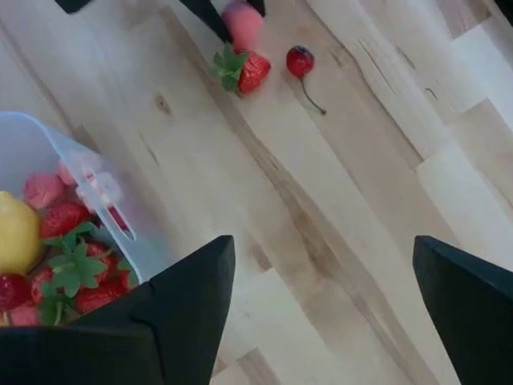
Horizontally in the image, which side of the gripper is the fruit seen at [1, 226] on? left
The strawberry seen at [68, 213] must be brought in line with the gripper. Does it move left or right in the image? right
